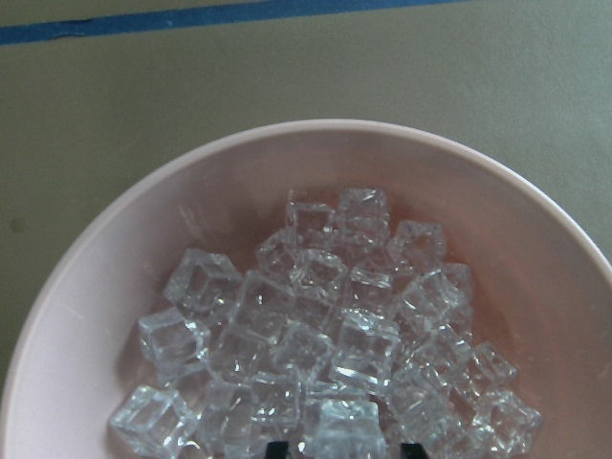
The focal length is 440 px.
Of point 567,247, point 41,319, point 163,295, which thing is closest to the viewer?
point 41,319

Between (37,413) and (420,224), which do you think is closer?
(37,413)

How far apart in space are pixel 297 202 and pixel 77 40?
0.16 metres

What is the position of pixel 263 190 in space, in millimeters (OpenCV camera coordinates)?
(-17, -15, 174)

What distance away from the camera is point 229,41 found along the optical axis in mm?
237

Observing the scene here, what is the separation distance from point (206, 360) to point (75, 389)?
0.05 m

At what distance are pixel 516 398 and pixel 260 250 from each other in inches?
5.04

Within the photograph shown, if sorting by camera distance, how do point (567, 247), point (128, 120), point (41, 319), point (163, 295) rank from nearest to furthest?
point (41, 319) → point (567, 247) → point (163, 295) → point (128, 120)

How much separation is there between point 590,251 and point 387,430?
10.2 centimetres

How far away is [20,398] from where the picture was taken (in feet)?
0.44

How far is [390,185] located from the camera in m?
0.17

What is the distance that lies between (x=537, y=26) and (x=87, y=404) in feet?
0.92

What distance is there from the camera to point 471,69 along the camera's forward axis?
23.8cm

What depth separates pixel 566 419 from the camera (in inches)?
7.02

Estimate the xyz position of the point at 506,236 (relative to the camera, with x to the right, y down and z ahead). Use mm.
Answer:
(77, 3, 171)

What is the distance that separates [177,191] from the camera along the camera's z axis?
14.5 centimetres

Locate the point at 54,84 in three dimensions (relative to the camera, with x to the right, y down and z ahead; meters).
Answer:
(-0.135, -0.077, 0.235)

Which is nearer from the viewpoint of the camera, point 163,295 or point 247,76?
point 163,295

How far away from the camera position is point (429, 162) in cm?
14.7

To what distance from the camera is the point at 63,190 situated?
23.3 centimetres

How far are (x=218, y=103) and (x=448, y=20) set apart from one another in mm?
132

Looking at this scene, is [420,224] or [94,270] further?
[420,224]

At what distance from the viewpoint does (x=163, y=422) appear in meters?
0.18
